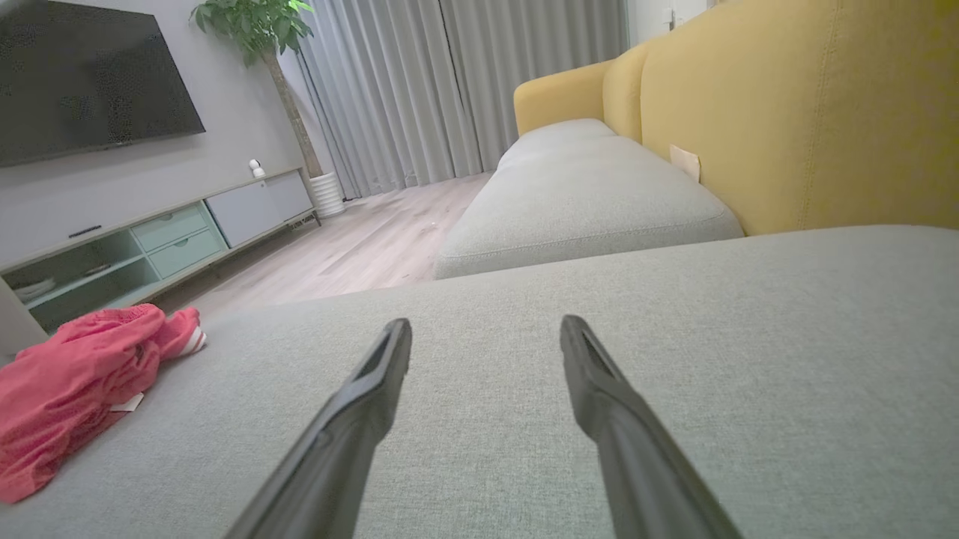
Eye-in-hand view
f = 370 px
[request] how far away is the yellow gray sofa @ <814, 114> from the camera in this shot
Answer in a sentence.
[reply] By my estimate, the yellow gray sofa @ <814, 114> is 18.1 inches from the camera.
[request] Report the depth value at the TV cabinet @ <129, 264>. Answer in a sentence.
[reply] Seen from the camera, the TV cabinet @ <129, 264> lies at a depth of 72.7 inches.
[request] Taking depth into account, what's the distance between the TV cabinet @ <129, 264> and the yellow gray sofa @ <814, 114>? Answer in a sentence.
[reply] The distance separating the TV cabinet @ <129, 264> and the yellow gray sofa @ <814, 114> is roughly 104.1 inches.
